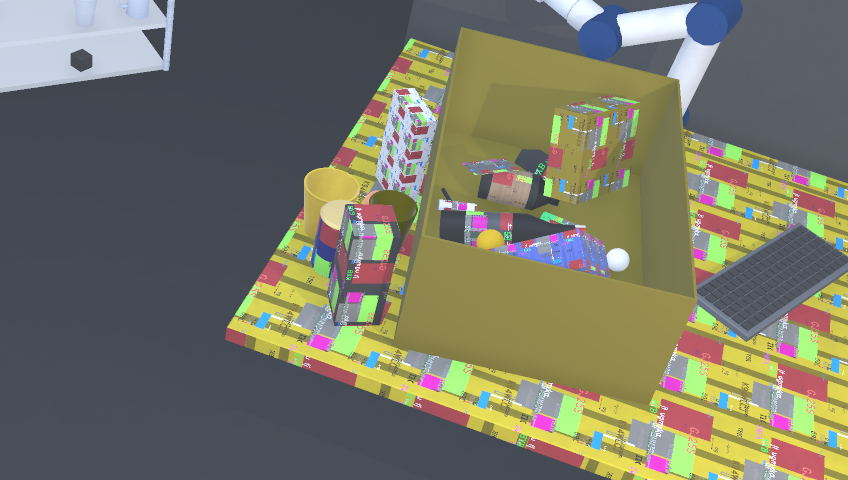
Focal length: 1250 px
Has the box seen at 591,148 got more than 20 ft of space between it and the camera? no
Compare the depth of the ball seen at 618,259 and the spot at 348,248; which is closer to the camera? Between the ball seen at 618,259 and the spot at 348,248, the lens is nearest to the spot at 348,248.
Work out whether the spot at 137,202 or the card seen at 490,166 is the more distant one. Of the two, the spot at 137,202 and the card seen at 490,166, the farther is the spot at 137,202.
